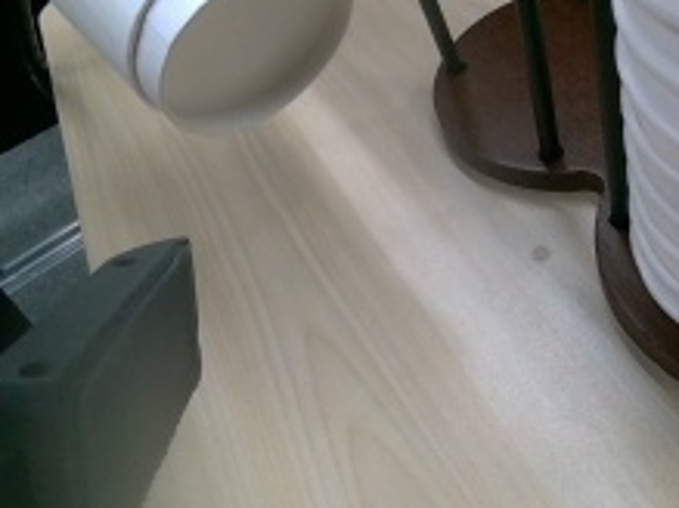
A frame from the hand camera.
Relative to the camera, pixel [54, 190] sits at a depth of 62.5 inches.
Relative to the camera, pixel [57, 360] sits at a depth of 2.7 inches.
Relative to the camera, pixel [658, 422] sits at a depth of 6.8 inches.
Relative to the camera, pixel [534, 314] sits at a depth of 8.0 inches.
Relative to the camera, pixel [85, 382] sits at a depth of 2.7 inches.
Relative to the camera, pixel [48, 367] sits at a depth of 2.7 inches.
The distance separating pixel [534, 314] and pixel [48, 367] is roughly 6.4 inches.
